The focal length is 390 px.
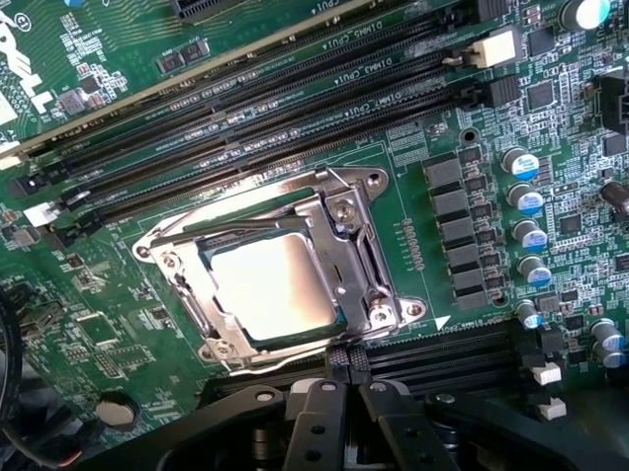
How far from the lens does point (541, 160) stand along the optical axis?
123 mm

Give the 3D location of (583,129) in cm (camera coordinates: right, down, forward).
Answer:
(8.3, -3.3, 11.9)

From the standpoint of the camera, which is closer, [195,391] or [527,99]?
[527,99]

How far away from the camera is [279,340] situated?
0.16 meters

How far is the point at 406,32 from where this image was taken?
0.11 metres

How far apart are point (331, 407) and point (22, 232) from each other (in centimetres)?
14.3

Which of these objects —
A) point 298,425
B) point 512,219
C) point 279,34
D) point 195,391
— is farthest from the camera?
point 195,391

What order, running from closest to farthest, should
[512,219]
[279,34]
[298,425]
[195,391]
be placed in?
[298,425] → [279,34] → [512,219] → [195,391]

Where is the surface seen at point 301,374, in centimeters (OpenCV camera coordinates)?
(-0.6, 6.3, 17.4)

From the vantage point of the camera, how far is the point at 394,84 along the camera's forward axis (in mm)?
115

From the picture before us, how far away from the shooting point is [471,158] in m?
0.12

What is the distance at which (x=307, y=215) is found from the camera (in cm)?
13.4

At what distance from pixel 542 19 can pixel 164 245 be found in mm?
141

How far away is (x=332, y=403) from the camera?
0.10m

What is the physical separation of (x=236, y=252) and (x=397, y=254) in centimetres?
5.9

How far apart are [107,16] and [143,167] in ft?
0.15

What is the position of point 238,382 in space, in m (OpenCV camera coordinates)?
(-0.035, 0.069, 0.180)

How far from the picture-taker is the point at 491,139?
4.83 inches

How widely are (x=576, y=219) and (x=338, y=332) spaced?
0.09 metres

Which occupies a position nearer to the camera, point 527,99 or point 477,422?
point 477,422

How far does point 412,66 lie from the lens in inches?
4.43

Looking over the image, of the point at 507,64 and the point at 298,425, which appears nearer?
the point at 298,425

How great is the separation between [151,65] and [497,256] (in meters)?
0.13
